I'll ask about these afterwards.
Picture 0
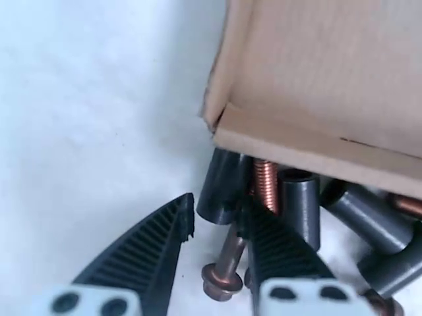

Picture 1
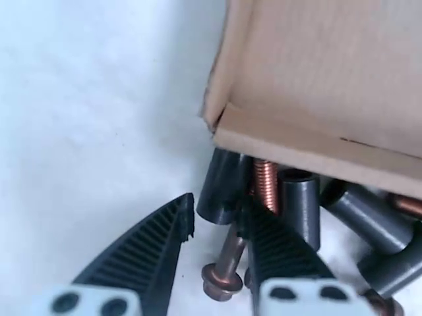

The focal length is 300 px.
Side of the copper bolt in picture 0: right.
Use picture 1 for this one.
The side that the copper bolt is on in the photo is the right.
